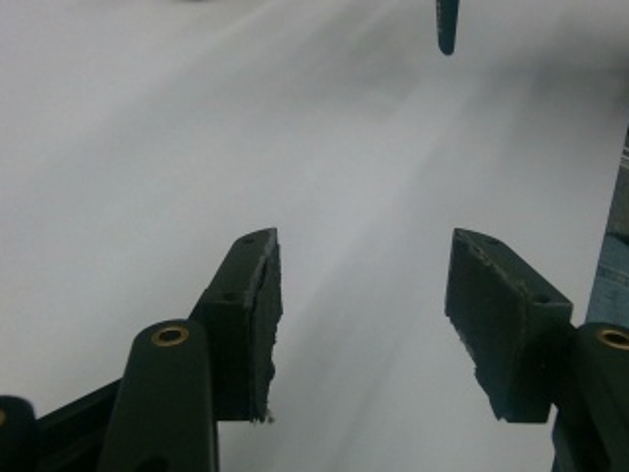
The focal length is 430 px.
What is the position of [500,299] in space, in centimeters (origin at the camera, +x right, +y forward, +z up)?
(3.5, 7.8, -1.2)

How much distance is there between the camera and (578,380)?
63 millimetres

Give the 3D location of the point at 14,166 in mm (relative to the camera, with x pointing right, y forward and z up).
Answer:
(-161, 233, 37)

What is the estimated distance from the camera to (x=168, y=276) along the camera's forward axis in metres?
0.205

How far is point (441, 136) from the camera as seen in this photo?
0.271 meters

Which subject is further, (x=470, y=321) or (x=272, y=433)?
(x=272, y=433)

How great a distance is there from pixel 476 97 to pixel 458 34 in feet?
0.248

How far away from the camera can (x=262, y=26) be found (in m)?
0.321

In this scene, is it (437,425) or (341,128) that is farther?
(341,128)

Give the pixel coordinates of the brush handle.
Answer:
(447, 30)

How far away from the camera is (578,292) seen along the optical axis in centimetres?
21.7

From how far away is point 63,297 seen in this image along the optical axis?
0.640 ft

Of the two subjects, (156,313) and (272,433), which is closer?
(272,433)

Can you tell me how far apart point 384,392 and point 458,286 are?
0.103 metres

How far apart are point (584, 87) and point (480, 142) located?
0.388 feet

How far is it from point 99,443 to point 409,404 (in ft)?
0.473

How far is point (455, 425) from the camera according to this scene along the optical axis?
0.177m

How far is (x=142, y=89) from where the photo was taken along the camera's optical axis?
27.3cm
